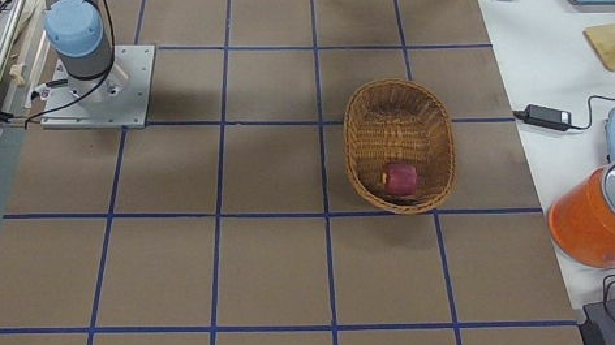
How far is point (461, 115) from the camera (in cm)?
118.5
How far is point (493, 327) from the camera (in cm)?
94.2
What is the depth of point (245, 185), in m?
1.098
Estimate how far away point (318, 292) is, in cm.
97.7
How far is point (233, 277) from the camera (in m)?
0.996
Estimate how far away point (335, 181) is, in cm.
109.9
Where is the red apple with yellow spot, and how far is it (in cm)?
(399, 180), 100.8 cm
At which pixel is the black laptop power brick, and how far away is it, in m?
(554, 119), 1.249 m
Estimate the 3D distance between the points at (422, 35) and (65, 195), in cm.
99.8
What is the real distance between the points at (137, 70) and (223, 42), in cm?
24.3
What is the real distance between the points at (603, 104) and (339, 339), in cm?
97.2
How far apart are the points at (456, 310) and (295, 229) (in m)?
0.360
